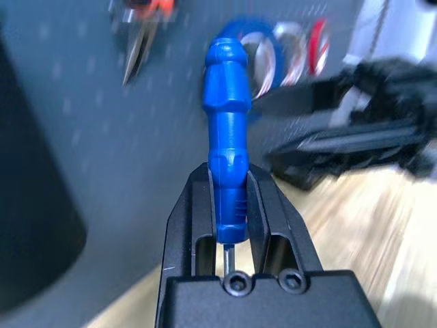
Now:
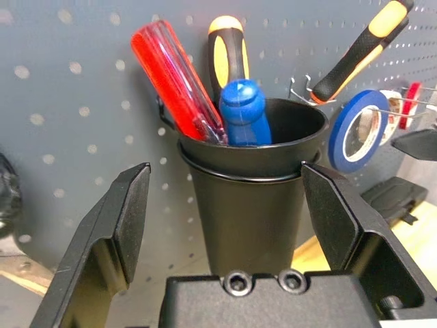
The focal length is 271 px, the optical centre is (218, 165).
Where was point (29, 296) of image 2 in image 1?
out of view
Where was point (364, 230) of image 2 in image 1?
on the gripper
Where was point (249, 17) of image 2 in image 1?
out of view
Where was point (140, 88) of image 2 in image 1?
out of view
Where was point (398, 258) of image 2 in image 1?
on the gripper
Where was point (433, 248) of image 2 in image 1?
[349, 201]
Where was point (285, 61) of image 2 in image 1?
out of view
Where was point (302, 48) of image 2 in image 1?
out of view
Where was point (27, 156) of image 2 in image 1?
out of view
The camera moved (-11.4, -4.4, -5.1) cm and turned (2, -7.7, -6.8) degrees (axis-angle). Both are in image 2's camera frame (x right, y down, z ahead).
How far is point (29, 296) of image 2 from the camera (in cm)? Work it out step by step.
Match in image 1: out of view, so can't triangulate
Depth by eye ~ 18.1 cm
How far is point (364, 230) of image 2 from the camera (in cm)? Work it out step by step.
Match in image 1: it moves with the camera, so can't triangulate
Depth by eye ~ 8.1 cm
